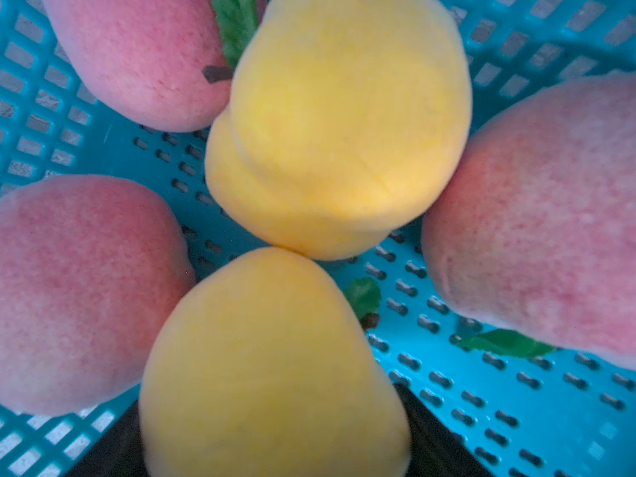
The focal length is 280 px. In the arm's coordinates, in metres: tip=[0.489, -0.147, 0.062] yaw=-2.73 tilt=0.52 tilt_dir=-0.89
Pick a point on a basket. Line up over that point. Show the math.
Basket: at (575, 427)
Going straight down, the gripper lands at: (280, 401)
Offset right in the image ≈ 0.118 m
Offset up in the image ≈ -0.022 m
Image right, in the arm's axes = (cos(yaw), sin(yaw)) = (cos(-2.73), sin(-2.73)) = (-0.916, -0.400)
Image up, in the arm's axes = (-sin(yaw), cos(yaw)) = (0.400, -0.916)
Move = offset right × image right + offset up × image up = 0.118 × (-0.916, -0.400) + (-0.022) × (0.400, -0.916) = (-0.117, -0.027) m
Goal = tip + move = (0.489, -0.147) + (-0.117, -0.027) = (0.372, -0.174) m
Length of the move = √((-0.117)² + (-0.027)²) = 0.120 m
Lined up before moving (within 0.02 m)? 0.120 ≥ 0.02, so no
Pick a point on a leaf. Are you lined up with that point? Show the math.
Leaf: at (233, 23)
Going straight down, the gripper lands at: (280, 401)
Offset right in the image ≈ -0.009 m
Offset up in the image ≈ 0.103 m
Image right, in the arm's axes = (cos(yaw), sin(yaw)) = (cos(-2.73), sin(-2.73)) = (-0.916, -0.400)
Image up, in the arm's axes = (-sin(yaw), cos(yaw)) = (0.400, -0.916)
Move = offset right × image right + offset up × image up = -0.009 × (-0.916, -0.400) + 0.103 × (0.400, -0.916) = (0.049, -0.091) m
Goal = tip + move = (0.489, -0.147) + (0.049, -0.091) = (0.538, -0.238) m
Length of the move = √(0.049² + (-0.091)²) = 0.103 m
Lined up (within 0.02 m)? 0.103 ≥ 0.02, so no
